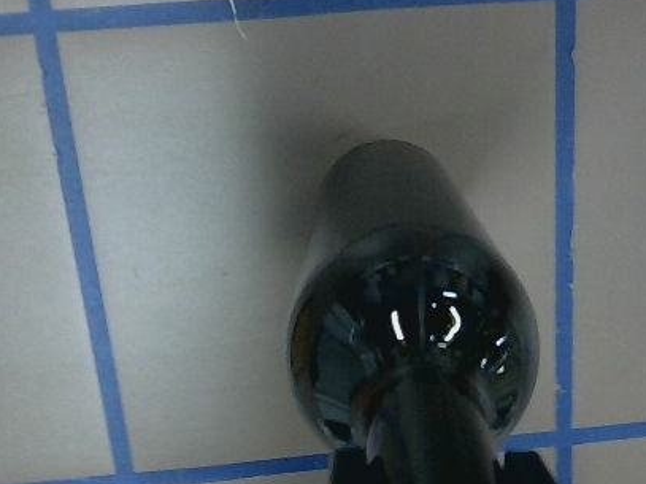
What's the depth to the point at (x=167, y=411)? 393 mm
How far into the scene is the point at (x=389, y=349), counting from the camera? 181 mm
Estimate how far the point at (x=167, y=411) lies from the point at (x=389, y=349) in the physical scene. 241 mm
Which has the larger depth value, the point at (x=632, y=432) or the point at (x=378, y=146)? the point at (x=632, y=432)
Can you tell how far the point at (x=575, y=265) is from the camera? 369 mm
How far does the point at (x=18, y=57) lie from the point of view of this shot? 338 mm
